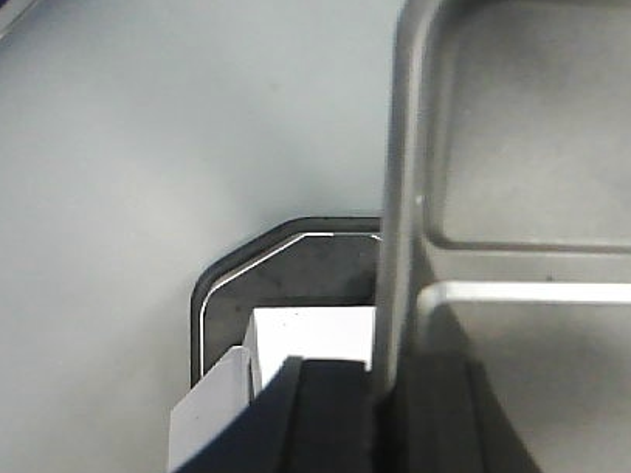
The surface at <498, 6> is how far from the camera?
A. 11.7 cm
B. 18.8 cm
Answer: A
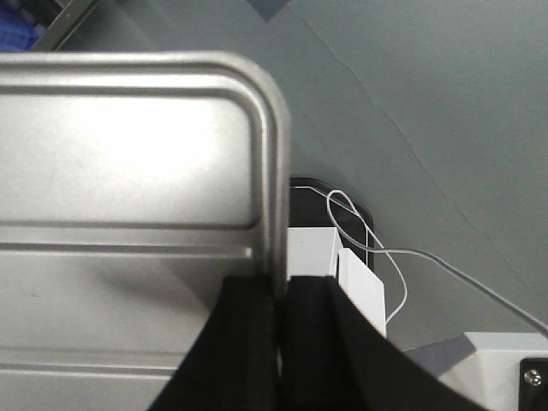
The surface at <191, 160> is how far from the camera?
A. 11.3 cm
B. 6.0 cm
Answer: A
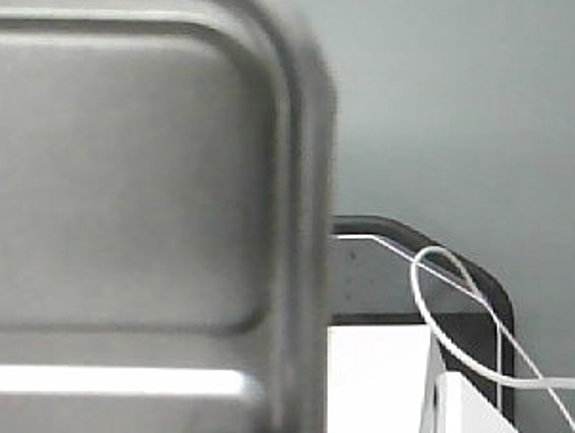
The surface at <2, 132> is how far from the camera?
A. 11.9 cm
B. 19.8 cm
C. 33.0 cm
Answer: A
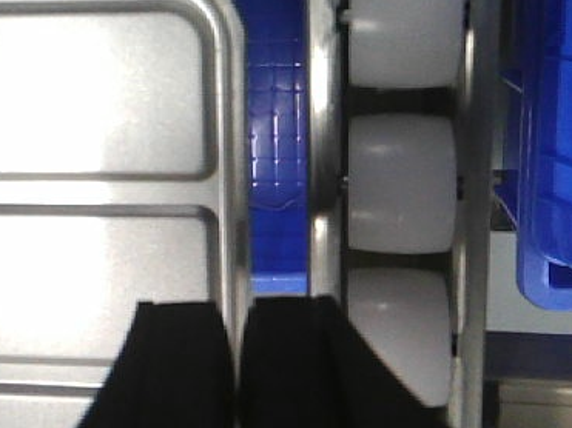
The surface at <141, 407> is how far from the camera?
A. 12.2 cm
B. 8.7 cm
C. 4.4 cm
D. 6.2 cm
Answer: B
